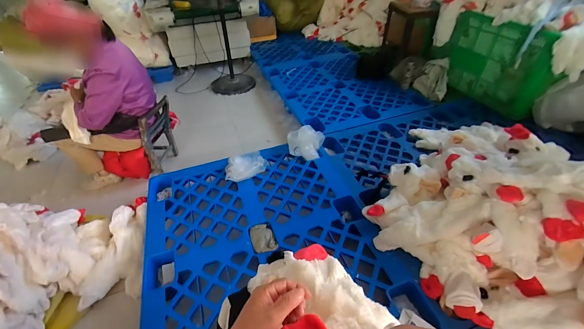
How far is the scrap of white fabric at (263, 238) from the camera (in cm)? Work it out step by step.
Opposite edges: (258, 224), (267, 251)
Actual size ≈ 12.7 cm
Apparent size = √((267 − 258)² + (251 − 224)²) = 28 px
Focal length ≈ 270 px
Depth = focal length × actual size ÷ apparent size = 270 × 12.7 ÷ 28 = 122.5 cm
